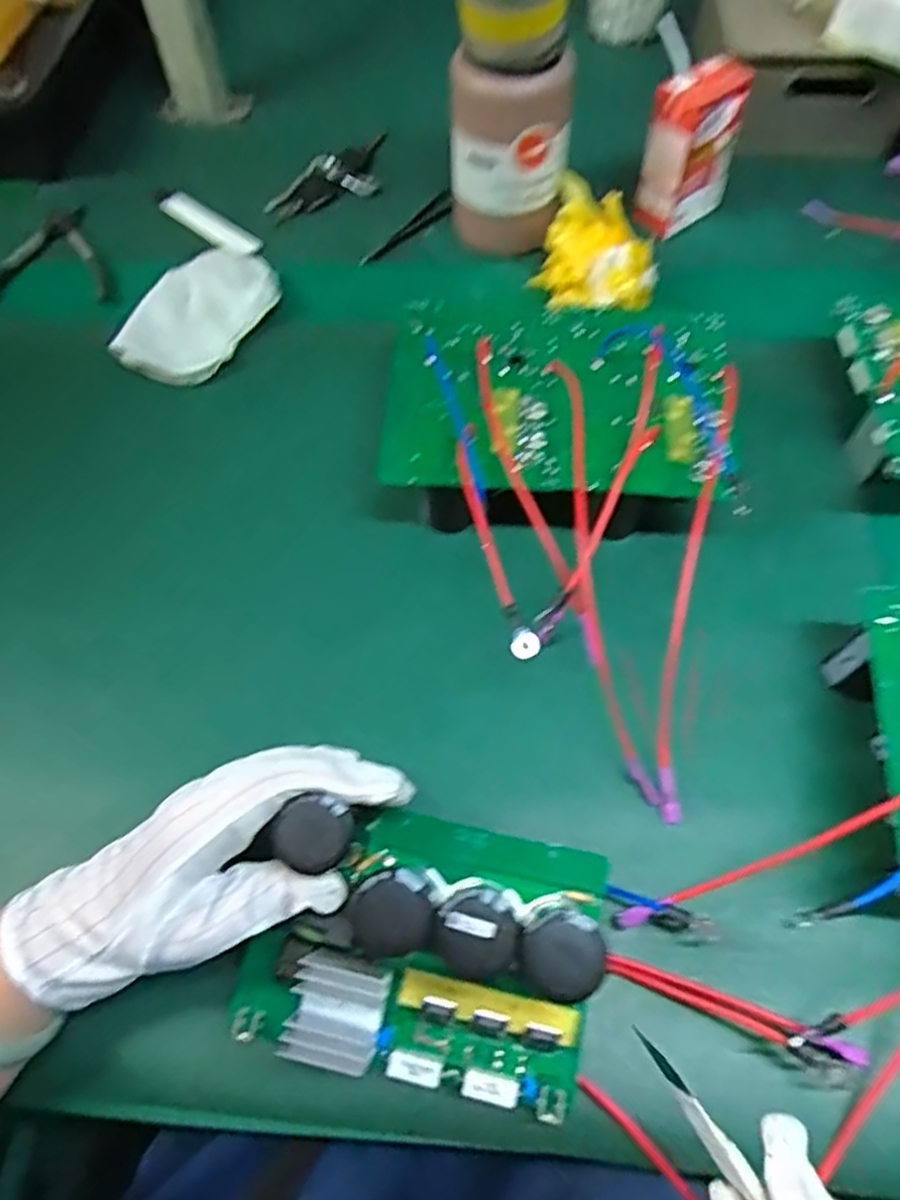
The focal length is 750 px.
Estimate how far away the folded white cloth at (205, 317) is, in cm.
58.4
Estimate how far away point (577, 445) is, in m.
0.424
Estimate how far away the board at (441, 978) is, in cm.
32.8
